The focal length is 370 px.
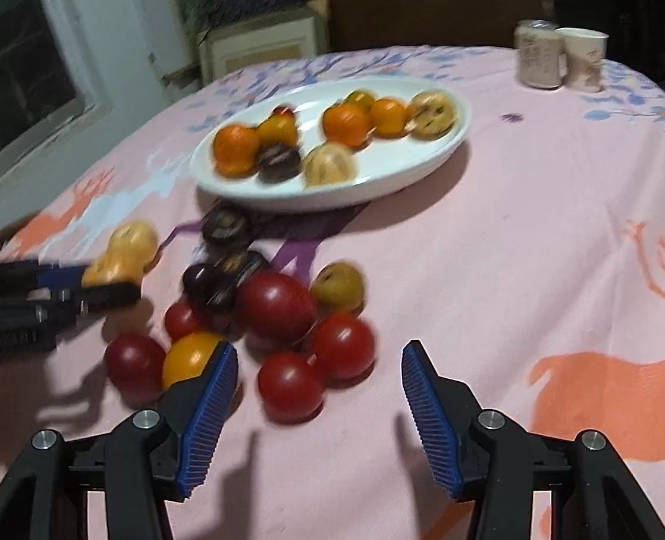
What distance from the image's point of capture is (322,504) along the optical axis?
0.123 meters

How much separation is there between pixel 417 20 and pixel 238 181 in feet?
3.969

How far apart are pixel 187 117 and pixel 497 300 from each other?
0.539 m

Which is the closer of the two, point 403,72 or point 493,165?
point 493,165

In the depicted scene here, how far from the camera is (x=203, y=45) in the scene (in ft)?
4.565

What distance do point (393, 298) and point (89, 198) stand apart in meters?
0.398

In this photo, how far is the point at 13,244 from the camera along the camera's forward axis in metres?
0.334

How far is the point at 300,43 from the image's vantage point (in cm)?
125.2

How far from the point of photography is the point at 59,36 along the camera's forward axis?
0.908 meters

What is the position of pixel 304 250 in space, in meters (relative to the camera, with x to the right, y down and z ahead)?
(-0.018, -0.013, 0.239)

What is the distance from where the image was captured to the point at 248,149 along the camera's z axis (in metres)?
0.296

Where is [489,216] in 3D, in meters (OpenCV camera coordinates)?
(0.105, -0.035, 0.227)

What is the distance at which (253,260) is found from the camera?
0.211 metres

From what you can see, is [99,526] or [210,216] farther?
[210,216]

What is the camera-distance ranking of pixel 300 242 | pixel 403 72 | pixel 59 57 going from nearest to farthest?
1. pixel 300 242
2. pixel 403 72
3. pixel 59 57

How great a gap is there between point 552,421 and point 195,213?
0.298 metres

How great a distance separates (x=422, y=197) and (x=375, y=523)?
212mm

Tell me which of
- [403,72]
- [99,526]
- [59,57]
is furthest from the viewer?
[59,57]

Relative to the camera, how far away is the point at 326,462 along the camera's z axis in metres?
0.137

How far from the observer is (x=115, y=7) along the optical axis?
39.88 inches

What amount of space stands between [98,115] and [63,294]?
143.3cm

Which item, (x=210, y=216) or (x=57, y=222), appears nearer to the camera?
(x=210, y=216)

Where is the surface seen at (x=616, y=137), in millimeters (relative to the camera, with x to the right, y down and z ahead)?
(289, -130, 270)
